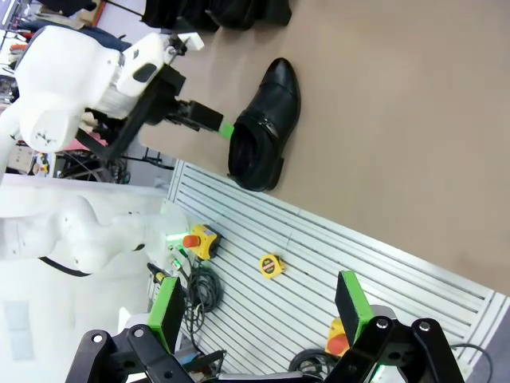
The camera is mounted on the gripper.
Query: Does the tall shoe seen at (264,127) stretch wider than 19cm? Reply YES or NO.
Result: NO
